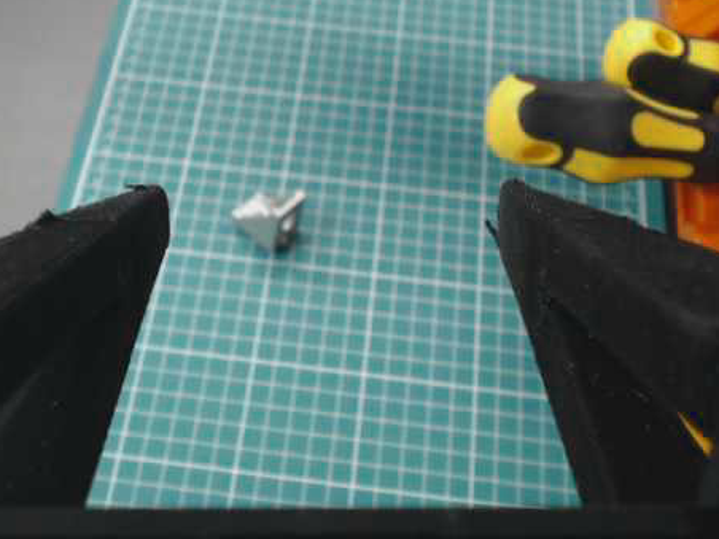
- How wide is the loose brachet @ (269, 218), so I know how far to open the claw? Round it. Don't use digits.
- Three centimetres.
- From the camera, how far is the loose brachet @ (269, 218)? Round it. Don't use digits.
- Forty-six centimetres.
